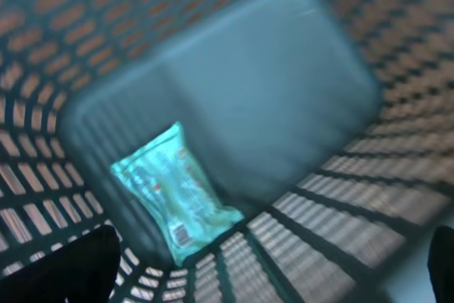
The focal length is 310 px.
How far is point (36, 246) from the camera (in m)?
0.21
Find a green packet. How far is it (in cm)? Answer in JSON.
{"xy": [161, 174], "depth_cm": 34.0}
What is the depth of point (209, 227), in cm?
34.4
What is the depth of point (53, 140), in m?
0.31
